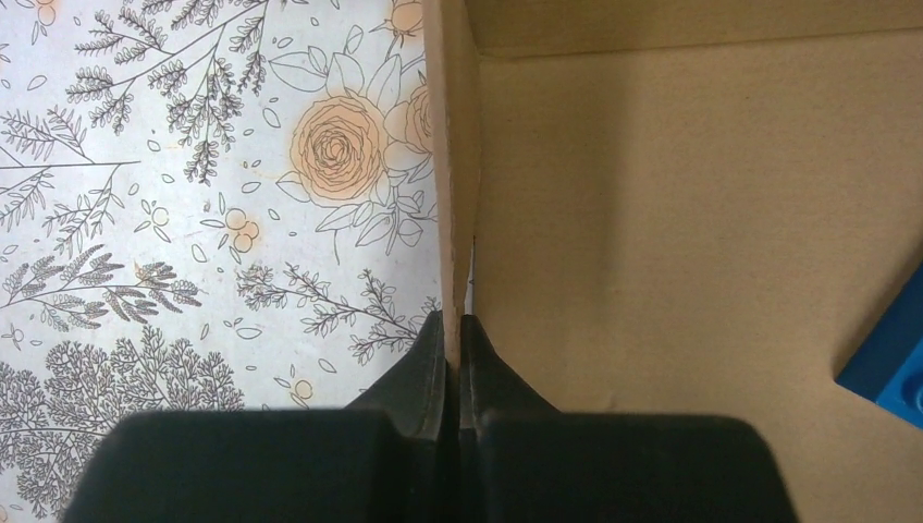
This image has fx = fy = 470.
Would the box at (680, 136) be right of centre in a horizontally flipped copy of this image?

No.

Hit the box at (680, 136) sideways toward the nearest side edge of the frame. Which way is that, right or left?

Right.

